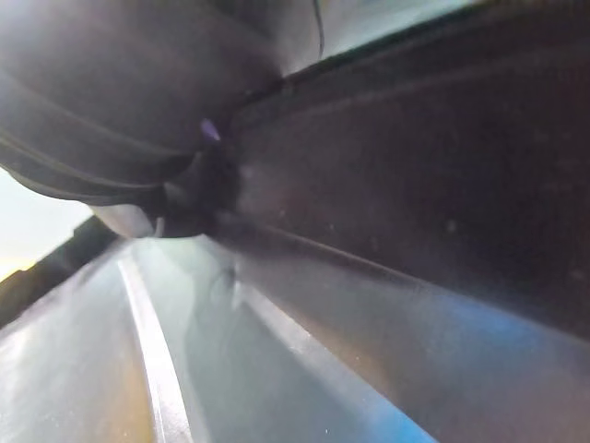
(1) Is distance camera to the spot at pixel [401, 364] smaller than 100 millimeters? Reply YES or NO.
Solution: YES
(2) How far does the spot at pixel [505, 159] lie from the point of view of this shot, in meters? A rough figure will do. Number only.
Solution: 0.03
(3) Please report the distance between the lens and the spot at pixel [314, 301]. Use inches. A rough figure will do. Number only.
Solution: 3
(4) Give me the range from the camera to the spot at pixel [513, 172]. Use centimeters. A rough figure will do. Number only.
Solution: 3
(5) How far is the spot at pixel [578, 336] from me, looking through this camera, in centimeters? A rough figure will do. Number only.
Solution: 3
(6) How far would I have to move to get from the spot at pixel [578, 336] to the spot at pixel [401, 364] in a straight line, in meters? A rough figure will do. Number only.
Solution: 0.02
